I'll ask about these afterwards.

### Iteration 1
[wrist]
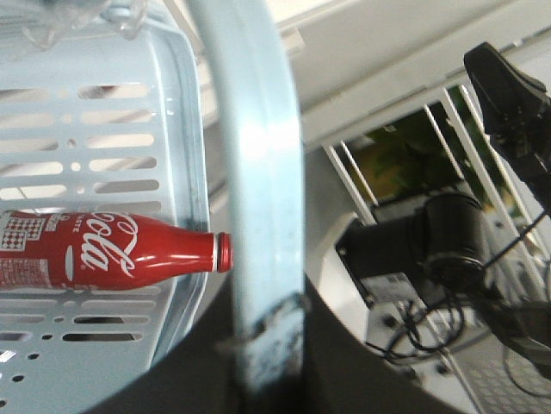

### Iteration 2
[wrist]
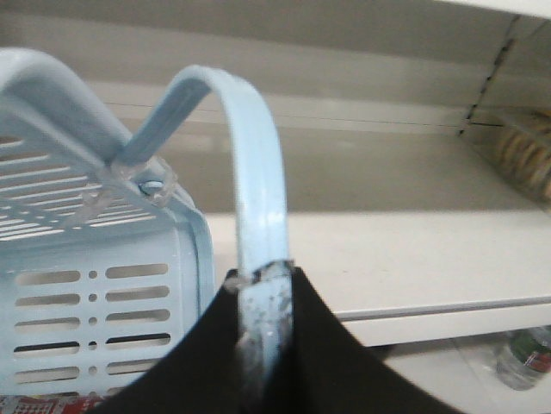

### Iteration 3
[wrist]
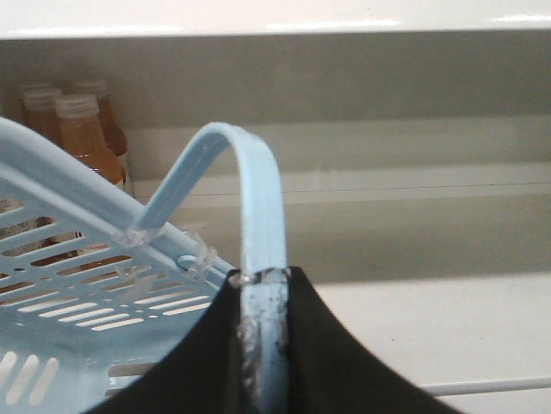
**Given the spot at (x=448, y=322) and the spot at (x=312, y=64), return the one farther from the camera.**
My answer is the spot at (x=312, y=64).

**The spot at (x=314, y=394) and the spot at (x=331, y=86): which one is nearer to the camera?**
The closer one is the spot at (x=314, y=394).

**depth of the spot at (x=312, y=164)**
Its depth is about 0.639 m.

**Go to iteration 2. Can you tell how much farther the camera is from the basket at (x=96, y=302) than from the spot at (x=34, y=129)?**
0.204 m farther.

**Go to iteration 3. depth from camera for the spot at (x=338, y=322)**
It's roughly 0.090 m from the lens.

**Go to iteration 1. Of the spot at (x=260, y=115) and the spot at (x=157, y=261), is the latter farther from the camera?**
yes

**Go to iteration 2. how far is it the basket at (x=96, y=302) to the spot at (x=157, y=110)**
They're about 0.235 m apart.

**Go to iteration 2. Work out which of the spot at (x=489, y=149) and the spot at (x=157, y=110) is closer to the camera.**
Should be the spot at (x=157, y=110).

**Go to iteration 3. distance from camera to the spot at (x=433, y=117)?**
It's about 0.614 m away.

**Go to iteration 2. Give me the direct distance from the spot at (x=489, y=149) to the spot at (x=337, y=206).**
Roughly 0.358 m.

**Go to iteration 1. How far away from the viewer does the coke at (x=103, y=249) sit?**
Estimated at 0.262 m.

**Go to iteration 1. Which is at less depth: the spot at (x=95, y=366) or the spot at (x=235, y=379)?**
The spot at (x=235, y=379) is in front.

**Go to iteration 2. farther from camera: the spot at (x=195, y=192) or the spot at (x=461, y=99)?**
It would be the spot at (x=461, y=99).

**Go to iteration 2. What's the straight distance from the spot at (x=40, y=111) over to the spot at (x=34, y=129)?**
Approximately 0.007 m.

